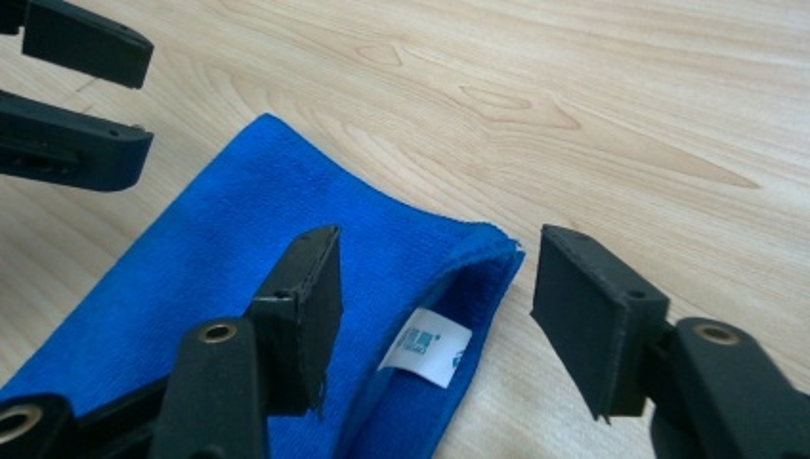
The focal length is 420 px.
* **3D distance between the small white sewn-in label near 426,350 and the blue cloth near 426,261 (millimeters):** 33
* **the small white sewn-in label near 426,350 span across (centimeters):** 1.8
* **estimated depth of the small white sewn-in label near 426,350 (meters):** 0.129
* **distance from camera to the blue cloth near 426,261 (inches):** 5.9
